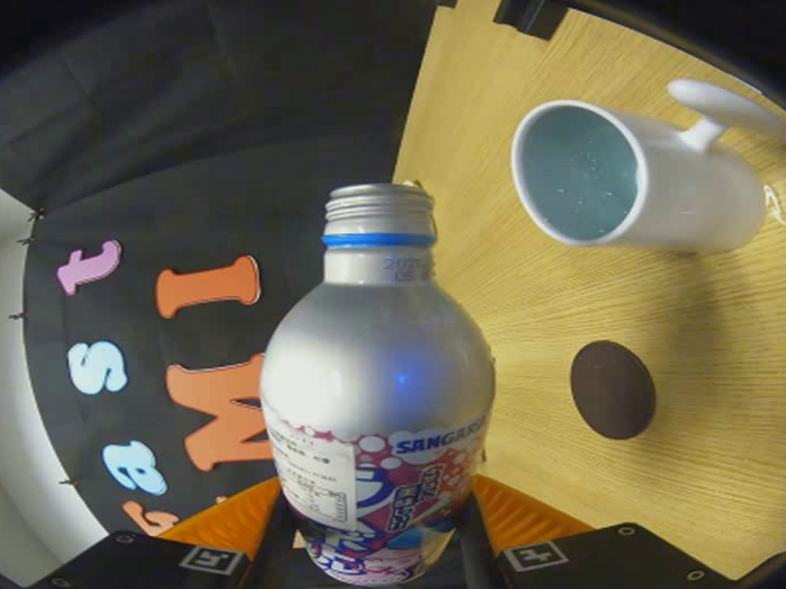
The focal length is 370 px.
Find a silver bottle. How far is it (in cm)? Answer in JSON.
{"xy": [376, 384], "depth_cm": 7.7}
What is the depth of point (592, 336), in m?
0.19
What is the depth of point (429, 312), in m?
0.08
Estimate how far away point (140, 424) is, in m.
0.74
